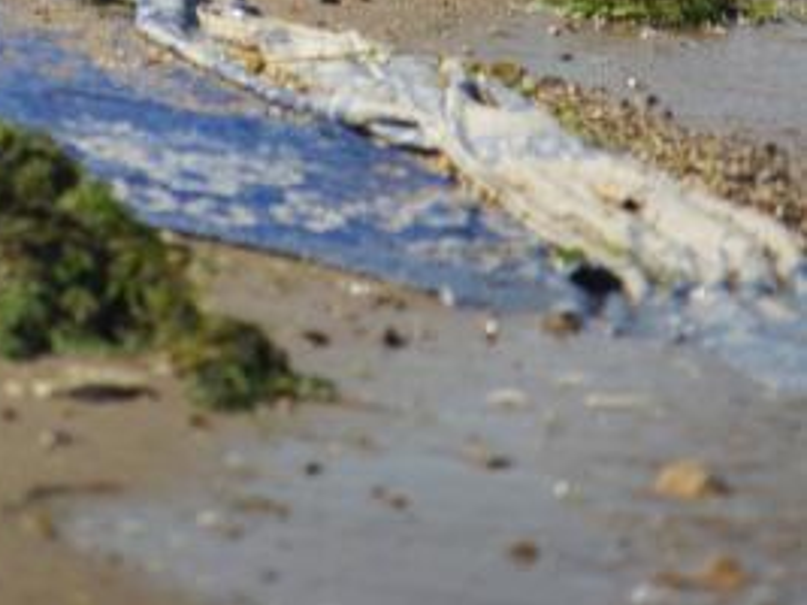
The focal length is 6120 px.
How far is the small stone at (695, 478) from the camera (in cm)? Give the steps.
Endpoints: (653, 483), (726, 484)
Physical size ~ 7.3 cm
Size in the image = sqrt((726 - 653)**2 + (484 - 483)**2) = 73 px
Depth = focal length * physical size / size in the image = 6120 * 7.3 / 73 = 612.0 cm
